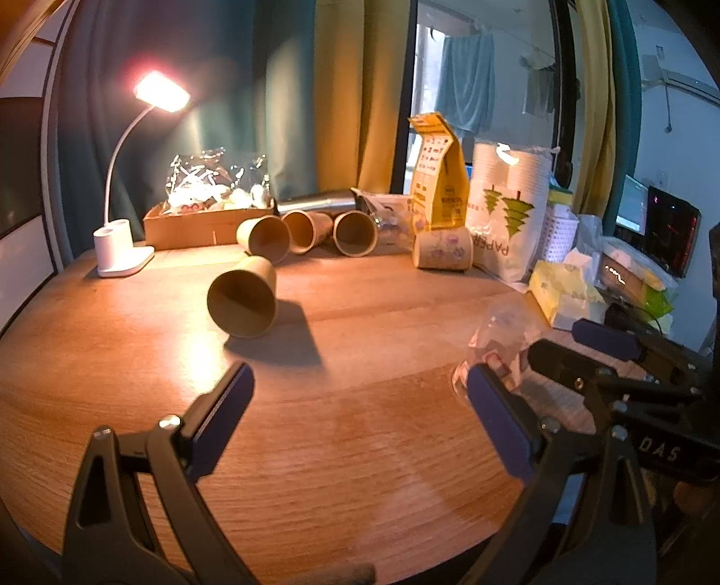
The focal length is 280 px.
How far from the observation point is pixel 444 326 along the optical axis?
0.296 metres

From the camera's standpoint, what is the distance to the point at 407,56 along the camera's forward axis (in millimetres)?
460

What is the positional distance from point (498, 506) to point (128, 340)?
35.9 centimetres

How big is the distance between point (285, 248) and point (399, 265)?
181mm

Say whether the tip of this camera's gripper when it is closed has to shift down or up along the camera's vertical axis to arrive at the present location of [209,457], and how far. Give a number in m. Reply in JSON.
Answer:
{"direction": "down", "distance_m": 0.017}

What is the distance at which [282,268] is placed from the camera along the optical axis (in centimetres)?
39.3

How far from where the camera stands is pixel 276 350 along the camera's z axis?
242 mm

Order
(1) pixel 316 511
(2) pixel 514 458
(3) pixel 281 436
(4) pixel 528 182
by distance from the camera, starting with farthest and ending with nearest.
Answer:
(4) pixel 528 182 > (3) pixel 281 436 > (1) pixel 316 511 > (2) pixel 514 458

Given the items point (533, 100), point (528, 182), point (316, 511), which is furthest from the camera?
point (533, 100)

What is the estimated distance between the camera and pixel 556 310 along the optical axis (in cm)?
28.3

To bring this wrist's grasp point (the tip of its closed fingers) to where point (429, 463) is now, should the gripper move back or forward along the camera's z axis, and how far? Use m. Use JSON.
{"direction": "forward", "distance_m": 0.023}

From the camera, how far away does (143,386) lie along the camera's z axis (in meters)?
0.174

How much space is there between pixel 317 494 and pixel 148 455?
0.384 ft

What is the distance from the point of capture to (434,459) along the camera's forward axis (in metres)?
0.156

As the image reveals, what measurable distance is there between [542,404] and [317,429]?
19.5 centimetres

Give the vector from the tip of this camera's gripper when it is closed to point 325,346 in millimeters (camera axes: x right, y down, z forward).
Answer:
(-30, 17, 124)

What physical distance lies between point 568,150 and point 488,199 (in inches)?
37.58

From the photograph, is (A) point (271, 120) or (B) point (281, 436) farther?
(A) point (271, 120)

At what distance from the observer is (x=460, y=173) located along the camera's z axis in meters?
0.461

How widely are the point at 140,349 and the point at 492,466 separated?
324mm

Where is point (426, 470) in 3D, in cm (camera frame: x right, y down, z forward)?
(4.5, 11.7, 14.9)

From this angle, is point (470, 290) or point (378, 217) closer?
point (470, 290)

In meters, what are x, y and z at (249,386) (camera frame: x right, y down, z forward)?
(-0.046, 0.040, 0.105)

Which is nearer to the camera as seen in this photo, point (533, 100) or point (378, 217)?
point (378, 217)

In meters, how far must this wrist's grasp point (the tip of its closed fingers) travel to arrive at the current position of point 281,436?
0.089

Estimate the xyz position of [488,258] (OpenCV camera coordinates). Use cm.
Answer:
(21.6, -5.5, 41.8)

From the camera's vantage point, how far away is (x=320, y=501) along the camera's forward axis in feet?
0.416
